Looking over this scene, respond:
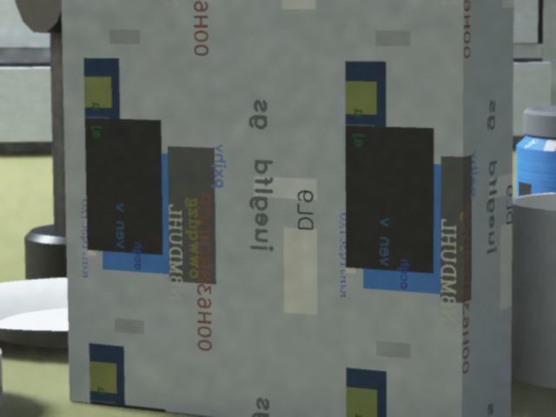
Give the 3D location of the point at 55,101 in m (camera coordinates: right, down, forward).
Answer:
(-0.142, -0.068, 1.190)

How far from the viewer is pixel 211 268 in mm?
819

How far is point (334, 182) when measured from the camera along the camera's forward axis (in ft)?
2.581

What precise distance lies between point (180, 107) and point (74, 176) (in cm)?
6.5

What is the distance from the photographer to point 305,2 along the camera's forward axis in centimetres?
78.4

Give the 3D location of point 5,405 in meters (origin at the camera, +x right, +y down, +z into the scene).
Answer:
(-0.125, 0.090, 0.856)

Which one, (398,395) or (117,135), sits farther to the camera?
(117,135)

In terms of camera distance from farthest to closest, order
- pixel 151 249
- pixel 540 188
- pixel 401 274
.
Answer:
pixel 540 188, pixel 151 249, pixel 401 274

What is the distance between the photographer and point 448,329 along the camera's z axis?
2.526 feet

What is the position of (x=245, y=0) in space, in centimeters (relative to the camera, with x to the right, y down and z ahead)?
(-1.4, -8.9, 79.7)

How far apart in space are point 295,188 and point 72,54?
4.93 inches

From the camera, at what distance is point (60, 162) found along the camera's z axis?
1.190 meters

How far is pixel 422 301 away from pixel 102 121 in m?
0.170

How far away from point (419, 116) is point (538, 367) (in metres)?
0.179

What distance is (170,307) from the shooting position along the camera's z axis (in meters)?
0.831

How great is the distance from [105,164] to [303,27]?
117 millimetres

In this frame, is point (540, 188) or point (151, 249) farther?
point (540, 188)

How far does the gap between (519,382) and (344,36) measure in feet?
0.705

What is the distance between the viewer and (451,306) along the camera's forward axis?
0.768m

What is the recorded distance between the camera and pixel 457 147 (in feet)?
2.492

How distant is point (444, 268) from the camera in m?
0.768

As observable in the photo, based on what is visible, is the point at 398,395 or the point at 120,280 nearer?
the point at 398,395

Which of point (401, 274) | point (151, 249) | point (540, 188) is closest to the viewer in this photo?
point (401, 274)
